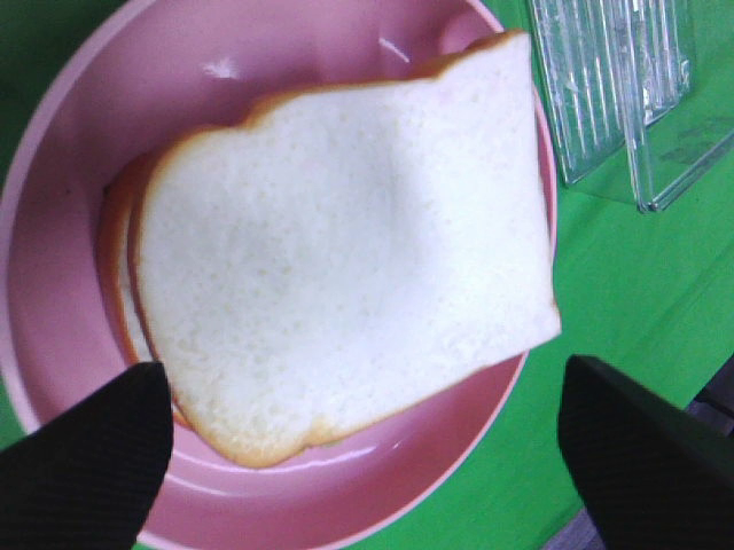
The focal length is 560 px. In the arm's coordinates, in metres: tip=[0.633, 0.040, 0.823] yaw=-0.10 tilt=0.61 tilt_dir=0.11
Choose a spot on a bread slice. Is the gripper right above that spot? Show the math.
Bread slice: pixel (340, 254)
Going straight down, the gripper lands at: (277, 336)
Offset right in the picture ≈ 0.018 m
Offset up in the picture ≈ 0.022 m
Picture right, in the arm's axes = (cos(yaw), sin(yaw)) = (cos(-0.10), sin(-0.10)) = (0.995, -0.100)
Picture up, in the arm's axes = (-sin(yaw), cos(yaw)) = (0.100, 0.995)
Move = offset right × picture right + offset up × picture up = 0.018 × (0.995, -0.100) + 0.022 × (0.100, 0.995) = (0.020, 0.020) m
Goal = tip + move = (0.633, 0.040) + (0.020, 0.020) = (0.653, 0.060) m
Distance to move = √(0.020² + 0.020²) = 0.028 m
Lined up (within 0.02 m)? 0.028 ≥ 0.02, so no
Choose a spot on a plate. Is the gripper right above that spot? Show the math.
Plate: pixel (166, 68)
Going straight down, the gripper lands at: (277, 336)
Offset right in the picture ≈ -0.013 m
Offset up in the picture ≈ 0.070 m
Picture right, in the arm's axes = (cos(yaw), sin(yaw)) = (cos(-0.10), sin(-0.10)) = (0.995, -0.100)
Picture up, in the arm's axes = (-sin(yaw), cos(yaw)) = (0.100, 0.995)
Move = offset right × picture right + offset up × picture up = -0.013 × (0.995, -0.100) + 0.070 × (0.100, 0.995) = (-0.006, 0.071) m
Goal = tip + move = (0.633, 0.040) + (-0.006, 0.071) = (0.627, 0.111) m
Distance to move = √((-0.006)² + 0.071²) = 0.071 m
Lined up (within 0.02 m)? 0.071 ≥ 0.02, so no
